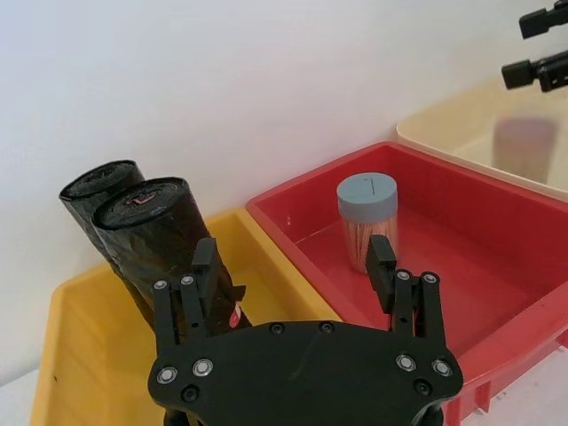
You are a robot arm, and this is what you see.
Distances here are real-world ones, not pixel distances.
**Tell me how far it is between pixel (78,388) and pixel (525,232).**
Best guess: 35.1 centimeters.

**Tell me how far it is between pixel (360,252) and pixel (162,364).**
Best guess: 23.4 centimeters.

**Tell me how far it is between pixel (308,256) and pixel (455,229).**
Best guess: 14.8 centimeters.

**How far does the camera sit from pixel (525,232)?**
Around 26.9 centimeters.

**Is it pixel (162,364) or pixel (78,388) that's closer to the camera?**
Pixel (162,364) sits closer.

**Work out which of pixel (514,273) and pixel (455,229) is closer to the camera.**
Pixel (514,273), it seems.

